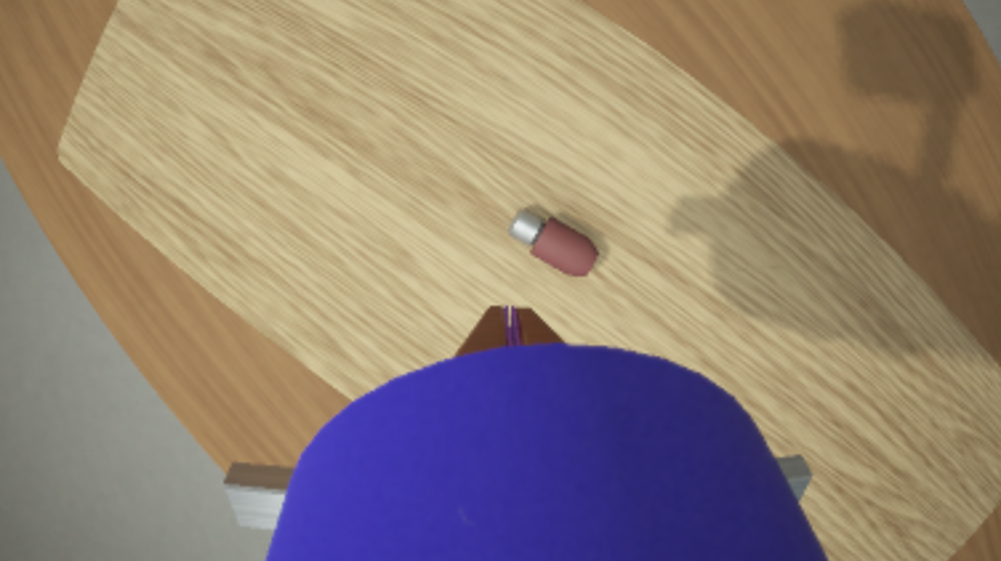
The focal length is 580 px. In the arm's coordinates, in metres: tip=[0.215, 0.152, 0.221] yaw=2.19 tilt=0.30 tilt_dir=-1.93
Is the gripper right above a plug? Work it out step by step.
Plug: at (555, 243)
Going straight down, the gripper lands at: (536, 236)
Gap right in the picture: about 0.009 m
Gap up in the picture: about -0.001 m
Picture right, in the arm's axes = (cos(yaw), sin(yaw)) = (cos(2.19), sin(2.19)) = (-0.580, 0.814)
Picture up, in the arm's axes = (-sin(yaw), cos(yaw)) = (-0.814, -0.580)
Move = gap right * picture right + gap up * picture up = 0.009 * (-0.580, 0.814) + (-0.001) * (-0.814, -0.580) = (-0.004, 0.008) m
New position = tip + move = (0.215, 0.152) + (-0.004, 0.008) = (0.211, 0.160) m
Distance to move = sqrt((-0.004)^2 + 0.008^2) = 0.009 m
Lined up (within 0.02 m)? 0.009 < 0.02, so yes
